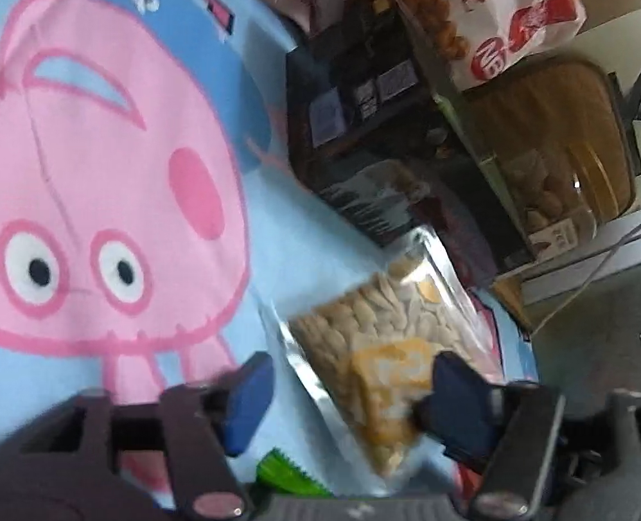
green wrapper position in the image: x=284, y=475
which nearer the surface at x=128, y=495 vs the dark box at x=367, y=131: surface at x=128, y=495
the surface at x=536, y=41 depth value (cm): 39.2
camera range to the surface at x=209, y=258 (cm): 17.2
